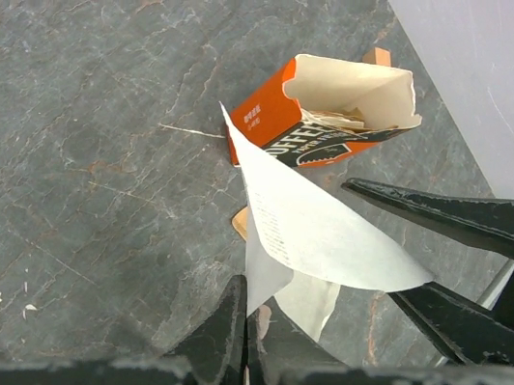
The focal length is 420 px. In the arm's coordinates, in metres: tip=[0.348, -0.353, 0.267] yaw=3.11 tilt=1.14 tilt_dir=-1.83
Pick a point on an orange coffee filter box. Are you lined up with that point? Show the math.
Orange coffee filter box: at (322, 91)
Going straight down, the gripper lands at: (127, 305)
Error right in the picture: about 0.154 m
Error up in the picture: about 0.197 m
Picture right, in the arm's axes = (cos(yaw), sin(yaw)) = (cos(3.11), sin(3.11)) = (-1.000, 0.032)
Picture up, in the arm's axes = (-sin(yaw), cos(yaw)) = (-0.032, -1.000)
Move = error right * picture right + error up * picture up = 0.154 * (-1.000, 0.032) + 0.197 * (-0.032, -1.000) = (-0.160, -0.192) m
Goal = tip + move = (0.348, -0.353) + (-0.160, -0.192) = (0.188, -0.545) m
Length of the move = sqrt((-0.160)^2 + (-0.192)^2) = 0.250 m
Lined up (within 0.02 m)? 0.250 >= 0.02, so no
